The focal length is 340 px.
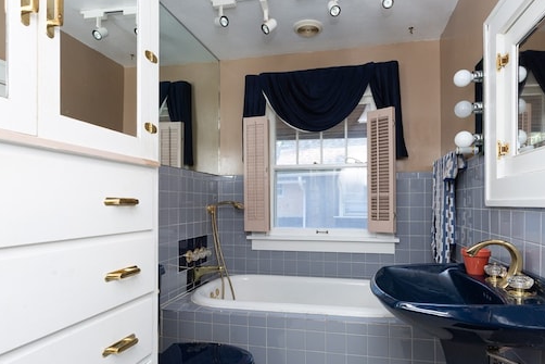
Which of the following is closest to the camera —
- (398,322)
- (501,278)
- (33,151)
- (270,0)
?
(33,151)

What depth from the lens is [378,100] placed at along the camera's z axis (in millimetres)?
2873

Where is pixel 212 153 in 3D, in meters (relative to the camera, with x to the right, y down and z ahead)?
(-0.56, -0.26, 3.19)

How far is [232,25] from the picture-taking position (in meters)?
2.69

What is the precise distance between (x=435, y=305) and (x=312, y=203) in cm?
216

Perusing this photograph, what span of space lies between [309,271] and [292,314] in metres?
1.02

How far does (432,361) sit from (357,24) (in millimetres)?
2323

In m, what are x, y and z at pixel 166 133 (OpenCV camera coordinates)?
(-0.78, -0.35, 2.53)

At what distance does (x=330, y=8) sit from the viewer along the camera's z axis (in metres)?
2.25

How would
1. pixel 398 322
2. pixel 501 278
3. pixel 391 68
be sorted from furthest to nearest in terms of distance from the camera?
pixel 391 68
pixel 398 322
pixel 501 278

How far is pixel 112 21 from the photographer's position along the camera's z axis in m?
1.06

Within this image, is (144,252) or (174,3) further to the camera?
(174,3)

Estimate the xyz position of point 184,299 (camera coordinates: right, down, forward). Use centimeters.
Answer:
(-61, 80, 232)

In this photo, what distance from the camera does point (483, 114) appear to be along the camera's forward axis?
1761 millimetres

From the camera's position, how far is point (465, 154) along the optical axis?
2050 mm

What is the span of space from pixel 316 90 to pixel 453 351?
227cm

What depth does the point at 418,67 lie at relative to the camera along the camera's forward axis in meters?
2.91

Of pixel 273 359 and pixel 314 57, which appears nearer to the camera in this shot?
pixel 273 359

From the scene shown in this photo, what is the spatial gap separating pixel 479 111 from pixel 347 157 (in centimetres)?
136

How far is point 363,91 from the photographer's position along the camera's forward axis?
2914 mm

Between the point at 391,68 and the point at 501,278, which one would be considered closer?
the point at 501,278

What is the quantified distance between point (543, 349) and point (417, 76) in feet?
7.95

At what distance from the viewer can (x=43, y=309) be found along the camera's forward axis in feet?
2.44
